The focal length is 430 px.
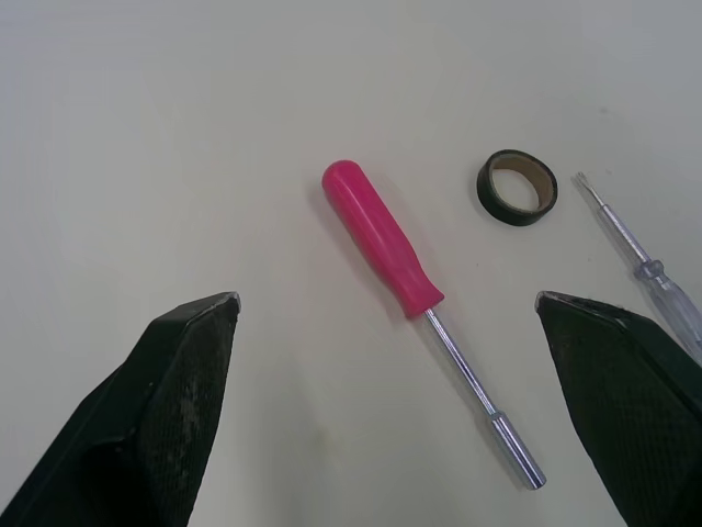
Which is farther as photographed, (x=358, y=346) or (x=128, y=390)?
(x=358, y=346)

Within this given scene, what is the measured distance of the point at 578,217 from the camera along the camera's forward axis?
9.67 inches

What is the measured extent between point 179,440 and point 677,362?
76mm

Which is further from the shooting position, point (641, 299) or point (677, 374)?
point (641, 299)

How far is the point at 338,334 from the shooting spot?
0.206 meters

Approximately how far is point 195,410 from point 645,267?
0.246 meters

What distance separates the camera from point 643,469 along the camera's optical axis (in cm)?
6.7

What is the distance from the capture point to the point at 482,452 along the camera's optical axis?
0.188m

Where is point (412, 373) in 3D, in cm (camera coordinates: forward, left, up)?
(20.3, -2.8, -5.0)

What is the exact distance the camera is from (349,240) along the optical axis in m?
0.224

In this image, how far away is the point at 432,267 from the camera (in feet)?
0.739

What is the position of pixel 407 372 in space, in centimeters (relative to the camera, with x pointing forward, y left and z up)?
(20.3, -2.5, -5.0)

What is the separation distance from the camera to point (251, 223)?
222mm

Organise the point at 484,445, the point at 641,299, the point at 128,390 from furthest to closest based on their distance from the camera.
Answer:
the point at 641,299
the point at 484,445
the point at 128,390

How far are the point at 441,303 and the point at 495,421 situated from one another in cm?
6.0

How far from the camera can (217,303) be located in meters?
0.088

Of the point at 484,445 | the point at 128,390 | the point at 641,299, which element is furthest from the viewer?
the point at 641,299

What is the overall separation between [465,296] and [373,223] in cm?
6.2

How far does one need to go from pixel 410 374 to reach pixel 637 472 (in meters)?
0.137

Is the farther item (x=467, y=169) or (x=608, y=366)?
(x=467, y=169)

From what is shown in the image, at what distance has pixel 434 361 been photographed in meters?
0.205

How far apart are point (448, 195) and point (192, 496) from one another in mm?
204

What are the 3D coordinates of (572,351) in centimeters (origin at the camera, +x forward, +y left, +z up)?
(8.7, -4.4, -1.7)
